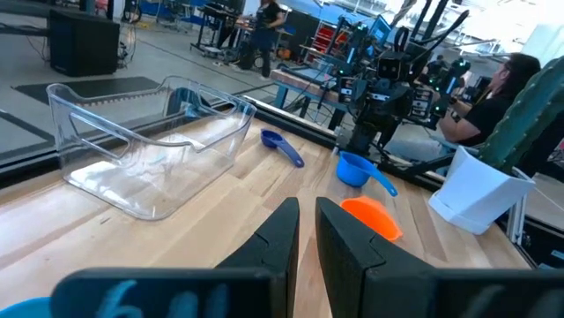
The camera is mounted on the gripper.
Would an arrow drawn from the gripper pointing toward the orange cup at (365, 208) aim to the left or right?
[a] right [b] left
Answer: a
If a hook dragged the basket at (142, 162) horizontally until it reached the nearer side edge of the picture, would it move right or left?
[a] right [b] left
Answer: b
